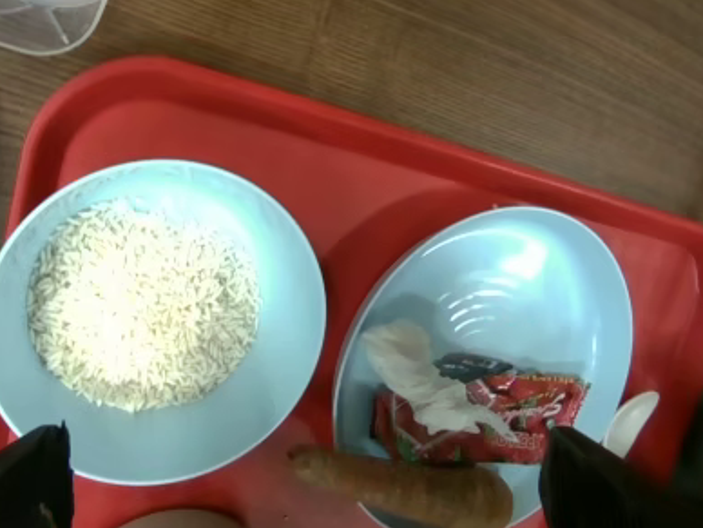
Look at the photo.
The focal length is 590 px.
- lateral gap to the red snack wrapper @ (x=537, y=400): 4.9 in right
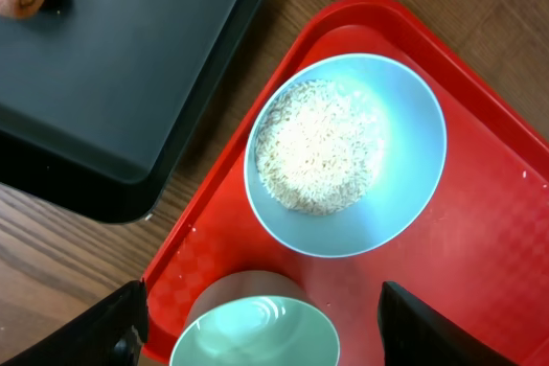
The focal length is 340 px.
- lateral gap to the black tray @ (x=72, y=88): 4.4 in left
